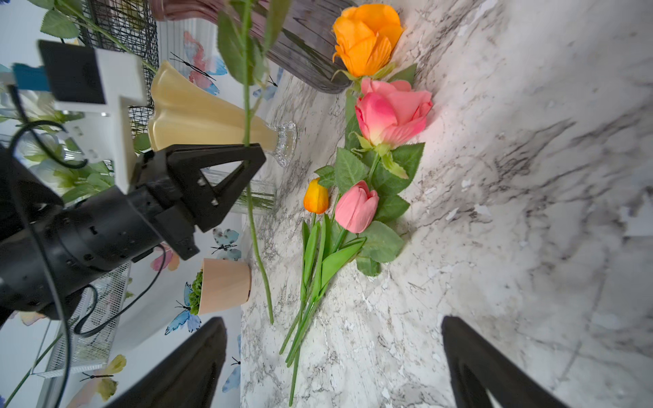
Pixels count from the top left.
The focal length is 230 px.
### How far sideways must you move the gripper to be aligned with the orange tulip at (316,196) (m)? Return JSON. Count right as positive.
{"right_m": -0.019}

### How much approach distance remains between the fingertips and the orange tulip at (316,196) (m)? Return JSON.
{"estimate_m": 0.212}

